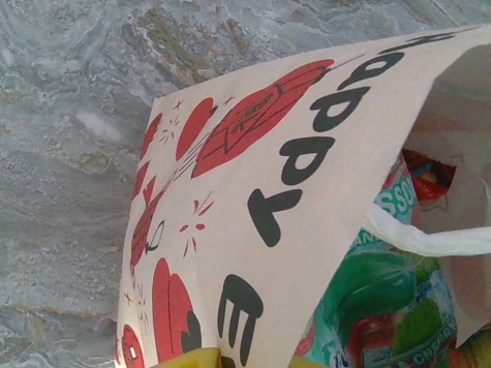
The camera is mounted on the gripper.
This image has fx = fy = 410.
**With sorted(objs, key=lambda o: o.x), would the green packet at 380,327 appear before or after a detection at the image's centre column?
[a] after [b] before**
a

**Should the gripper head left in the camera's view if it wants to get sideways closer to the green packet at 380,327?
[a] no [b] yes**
a

